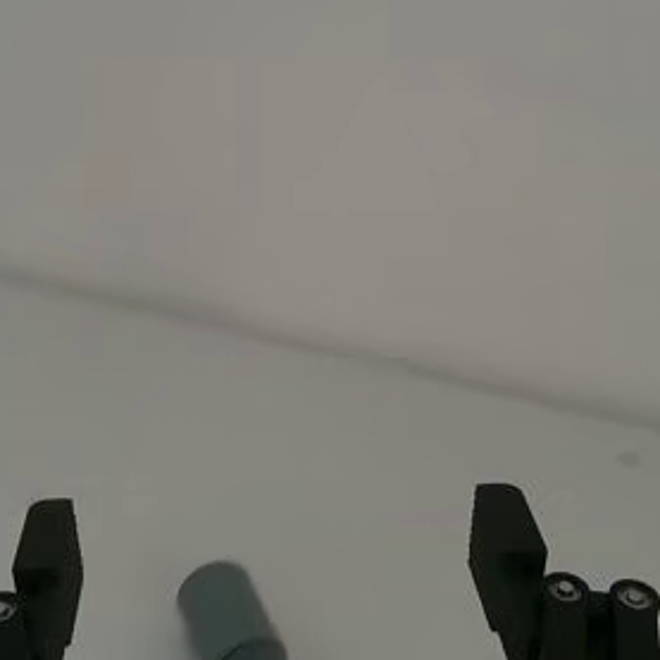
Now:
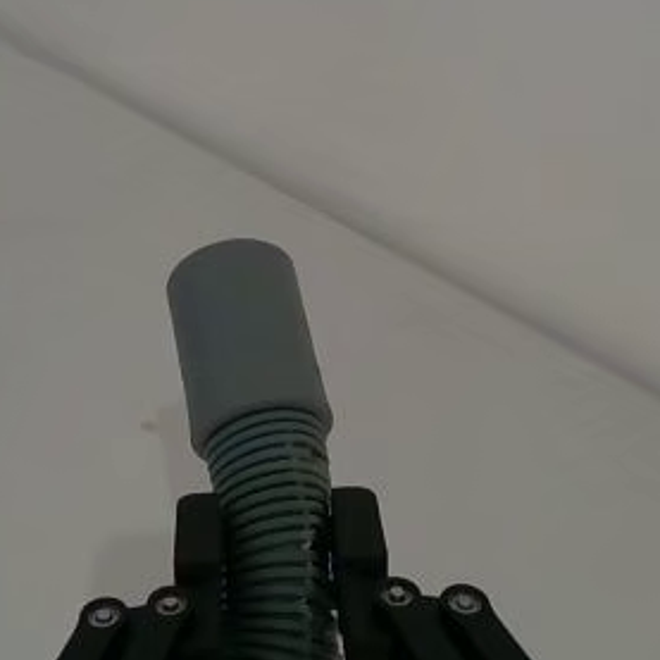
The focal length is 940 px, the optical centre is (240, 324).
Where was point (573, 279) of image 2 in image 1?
[360, 305]
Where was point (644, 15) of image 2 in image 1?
[349, 84]
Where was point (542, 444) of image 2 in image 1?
[369, 429]
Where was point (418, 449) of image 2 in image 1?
[271, 454]
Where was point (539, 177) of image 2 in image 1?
[311, 228]
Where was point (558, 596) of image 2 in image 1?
[411, 529]
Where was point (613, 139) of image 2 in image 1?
[356, 183]
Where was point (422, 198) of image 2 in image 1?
[225, 273]
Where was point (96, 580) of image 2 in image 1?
hidden
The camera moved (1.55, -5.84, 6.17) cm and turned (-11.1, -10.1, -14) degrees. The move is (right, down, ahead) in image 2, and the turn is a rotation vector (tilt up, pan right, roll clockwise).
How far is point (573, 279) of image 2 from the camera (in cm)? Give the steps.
Match in image 1: (360, 305)
Lens distortion: small
Corrected for the turn = (360, 305) rotated by (11.1, 10.1, 14) degrees = (561, 170)
Disparity in y = 170 - 279 = -109 px
Pixels from centre = 170 - 324 = -154 px
Depth = (focal length * move down - pixels from centre * move ahead) / disparity = (940 * (-5.84) - (-154) * 6.17) / (-109) = (-5489.6 - (-950.18)) / (-109) = -4539.42 / (-109) = 41.6 cm
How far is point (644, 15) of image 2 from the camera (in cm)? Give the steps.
Match in image 1: (349, 84)
Lens distortion: small
Corrected for the turn = (349, 84) rotated by (11.1, 10.1, 14) degrees = (622, -77)
Disparity in y = -77 - 15 = -92 px
Pixels from centre = -77 - 324 = -401 px
Depth = (focal length * move down - pixels from centre * move ahead) / disparity = (940 * (-5.84) - (-401) * 6.17) / (-92) = (-5489.6 - (-2474.17)) / (-92) = -3015.43 / (-92) = 32.8 cm
